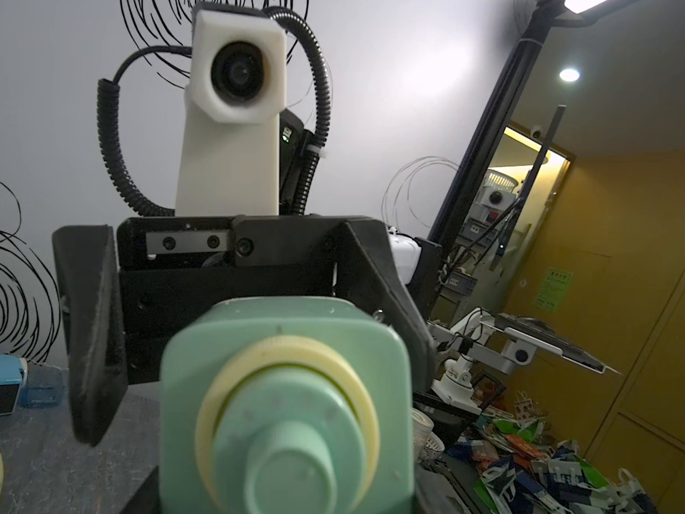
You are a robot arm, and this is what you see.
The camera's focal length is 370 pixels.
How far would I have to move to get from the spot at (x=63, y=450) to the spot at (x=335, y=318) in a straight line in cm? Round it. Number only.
59
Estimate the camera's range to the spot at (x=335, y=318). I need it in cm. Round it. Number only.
8
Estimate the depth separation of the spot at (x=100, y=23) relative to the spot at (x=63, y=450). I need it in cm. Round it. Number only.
13
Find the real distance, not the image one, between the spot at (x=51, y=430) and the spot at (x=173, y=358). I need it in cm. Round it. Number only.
60
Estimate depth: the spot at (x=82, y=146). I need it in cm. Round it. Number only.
60
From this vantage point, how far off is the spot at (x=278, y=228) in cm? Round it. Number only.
17
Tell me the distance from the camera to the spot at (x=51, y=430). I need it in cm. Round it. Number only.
48
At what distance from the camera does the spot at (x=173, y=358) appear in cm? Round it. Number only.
7
